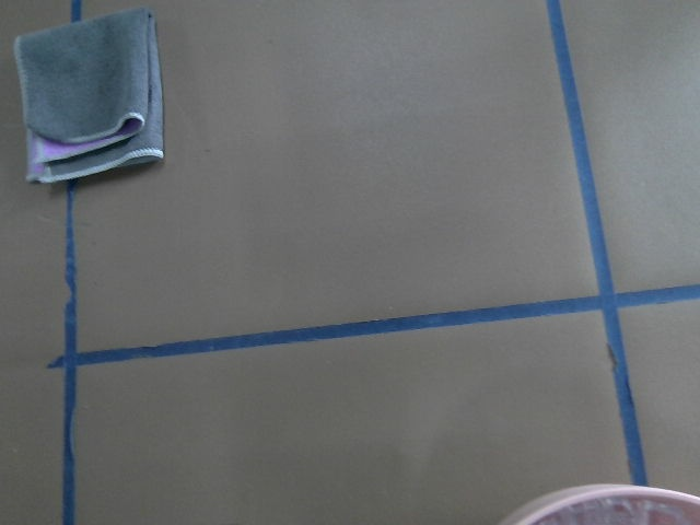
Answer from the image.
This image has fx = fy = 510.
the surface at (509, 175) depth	37.6 cm
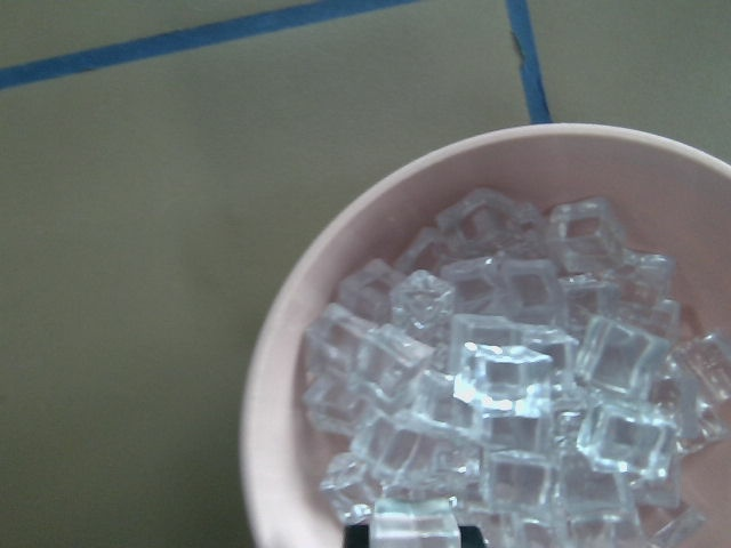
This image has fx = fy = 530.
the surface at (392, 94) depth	26.0 cm
